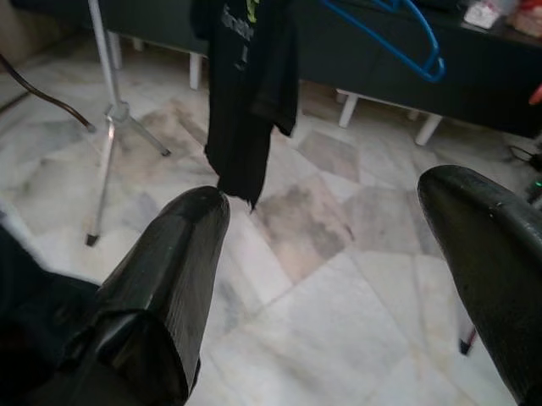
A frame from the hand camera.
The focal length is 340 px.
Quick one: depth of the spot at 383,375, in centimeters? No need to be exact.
84 centimeters

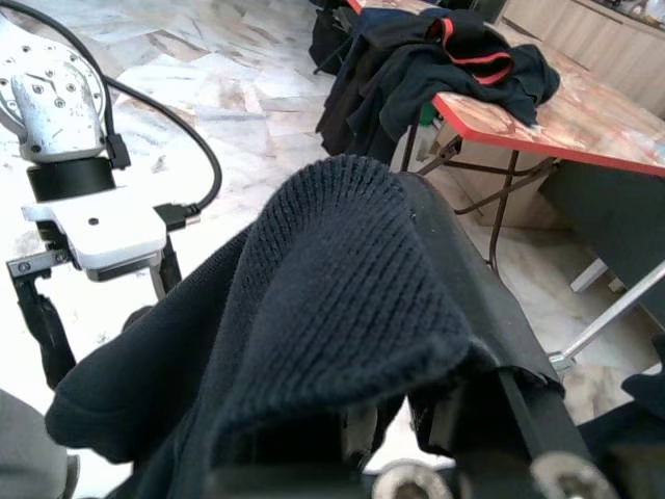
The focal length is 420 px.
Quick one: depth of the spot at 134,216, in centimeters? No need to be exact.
24 centimeters

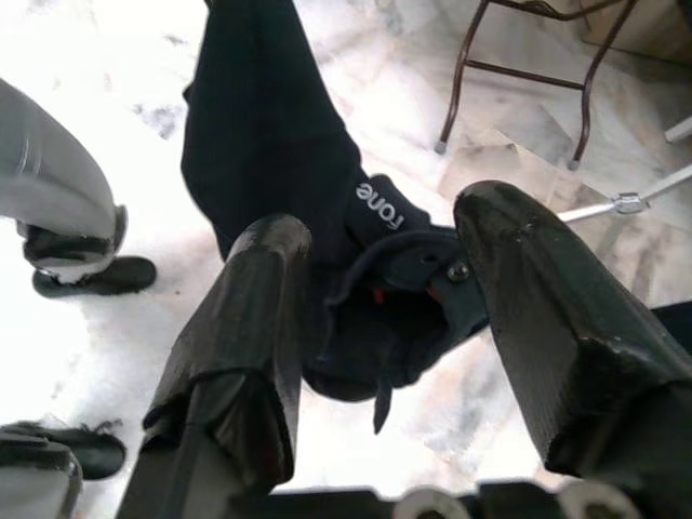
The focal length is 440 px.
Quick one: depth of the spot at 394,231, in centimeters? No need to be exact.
21 centimeters

